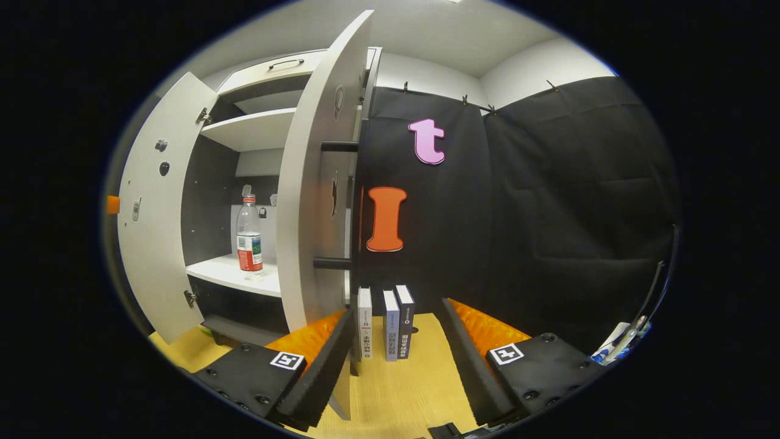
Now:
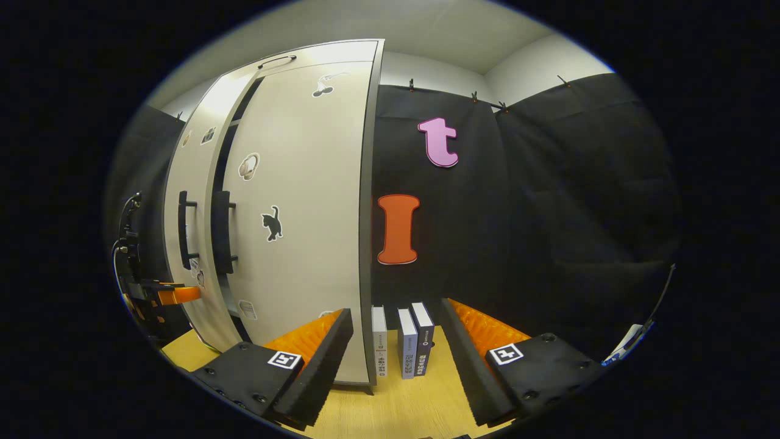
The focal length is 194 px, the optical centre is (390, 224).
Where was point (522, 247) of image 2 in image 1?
[503, 241]
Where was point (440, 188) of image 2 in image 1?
[426, 183]
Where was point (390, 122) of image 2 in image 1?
[383, 122]
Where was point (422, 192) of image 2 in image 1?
[410, 186]
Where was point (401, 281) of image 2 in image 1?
[387, 267]
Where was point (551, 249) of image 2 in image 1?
[531, 243]
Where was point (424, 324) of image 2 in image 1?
[405, 301]
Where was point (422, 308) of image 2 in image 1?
[405, 290]
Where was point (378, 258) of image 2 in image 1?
[367, 245]
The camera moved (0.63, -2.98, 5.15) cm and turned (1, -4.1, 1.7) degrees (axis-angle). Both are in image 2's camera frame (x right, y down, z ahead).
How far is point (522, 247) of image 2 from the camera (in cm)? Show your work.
Match in image 1: (503, 241)
Lens distortion: too large to triangulate
Depth by eye: about 77.7 cm
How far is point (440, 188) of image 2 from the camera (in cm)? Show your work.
Match in image 1: (426, 183)
Lens distortion: small
Without the rotation = (426, 183) rotated by (-1, 4.1, -1.7) degrees = (439, 185)
Parallax in y = 185 - 188 = -3 px, too small to triangulate
Depth by eye: about 79.5 cm
